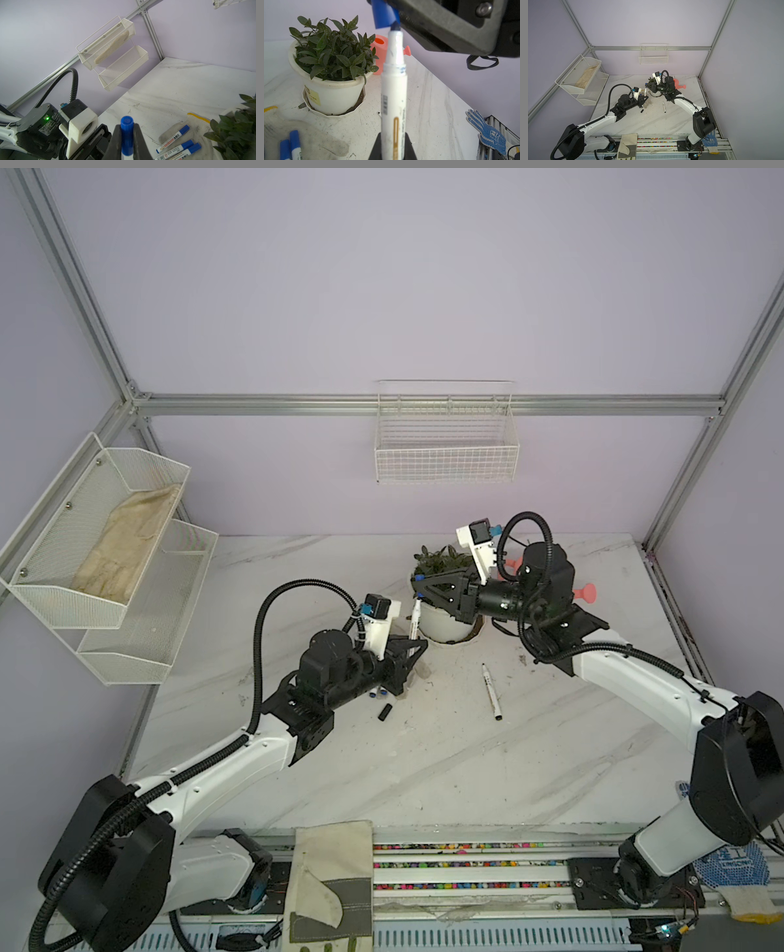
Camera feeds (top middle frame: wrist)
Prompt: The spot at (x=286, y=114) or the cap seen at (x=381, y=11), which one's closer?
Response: The cap seen at (x=381, y=11).

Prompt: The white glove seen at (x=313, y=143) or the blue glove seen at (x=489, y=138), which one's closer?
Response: The white glove.

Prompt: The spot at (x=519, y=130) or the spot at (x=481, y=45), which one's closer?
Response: The spot at (x=481, y=45).

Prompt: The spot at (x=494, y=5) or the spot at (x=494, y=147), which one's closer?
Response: The spot at (x=494, y=5).

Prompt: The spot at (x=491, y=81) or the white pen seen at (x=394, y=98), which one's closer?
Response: The white pen seen at (x=394, y=98).

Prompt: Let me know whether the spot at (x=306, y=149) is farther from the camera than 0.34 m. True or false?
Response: False.

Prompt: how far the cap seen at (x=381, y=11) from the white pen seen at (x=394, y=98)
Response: 0.039 m.

